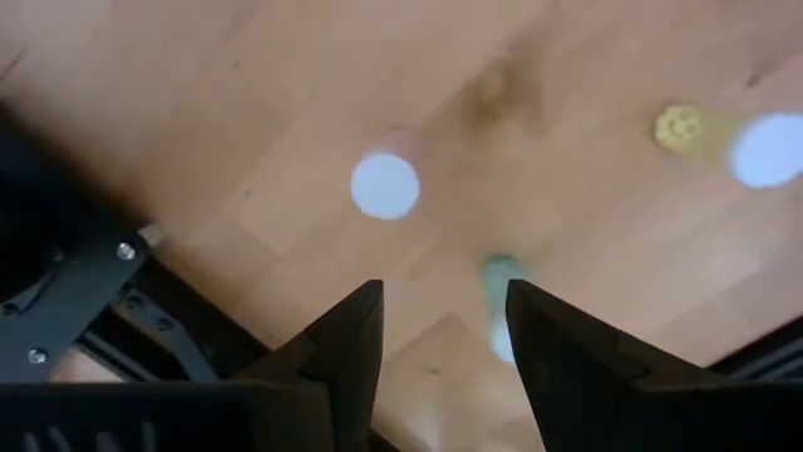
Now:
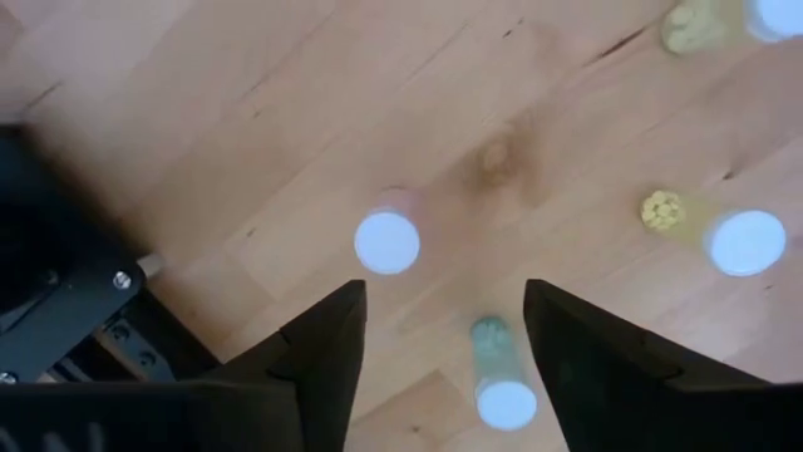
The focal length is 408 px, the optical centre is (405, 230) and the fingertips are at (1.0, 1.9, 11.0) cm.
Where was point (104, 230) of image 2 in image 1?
[100, 204]
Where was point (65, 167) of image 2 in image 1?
[51, 142]
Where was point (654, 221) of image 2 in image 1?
[669, 139]
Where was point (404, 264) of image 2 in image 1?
[406, 208]
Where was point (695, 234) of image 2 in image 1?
[715, 148]
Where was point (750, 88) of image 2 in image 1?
out of view
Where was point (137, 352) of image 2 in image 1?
[153, 319]
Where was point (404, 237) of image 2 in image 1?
[403, 180]
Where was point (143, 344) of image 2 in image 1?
[158, 311]
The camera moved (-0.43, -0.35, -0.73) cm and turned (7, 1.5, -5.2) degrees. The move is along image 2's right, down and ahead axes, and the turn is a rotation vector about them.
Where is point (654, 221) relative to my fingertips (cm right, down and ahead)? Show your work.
In image 1: (669, 139)
Lens distortion: small
With the camera's turn undone = (669, 139) rotated by (-7, -1.5, 5.2) degrees = (655, 214)
Parallax in y = 214 − 221 = -7 px, too small to triangulate
Depth by eye ≈ 21.1 cm
Right of the camera = (x − centre x) × depth / focal length = (654 − 405) × 21.1 / 408 = 12.9 cm
Down from the camera = (y − centre y) × depth / focal length = (221 − 230) × 21.1 / 408 = -0.5 cm
From the fingertips = (right, down, depth) − fingertips = (12.9, -0.5, 21.1) − (1.0, 1.9, 11.0) = (11.9, -2.4, 10.1) cm
Between the fingers? no
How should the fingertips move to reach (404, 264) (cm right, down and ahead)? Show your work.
In image 1: (406, 208)
Lens distortion: small
With the camera's turn undone = (406, 208) rotated by (-7, -1.5, 5.2) degrees = (395, 258)
Parallax in x = 395 − 404 = -9 px, too small to triangulate
Depth by eye ≈ 16.7 cm
Right of the camera = (x − centre x) × depth / focal length = (404 − 405) × 16.7 / 408 = 0.0 cm
Down from the camera = (y − centre y) × depth / focal length = (264 − 230) × 16.7 / 408 = 1.4 cm
From the fingertips = (right, down, depth) − fingertips = (0.0, 1.4, 16.7) − (1.0, 1.9, 11.0) = (-1.0, -0.5, 5.7) cm
Between the fingers? no
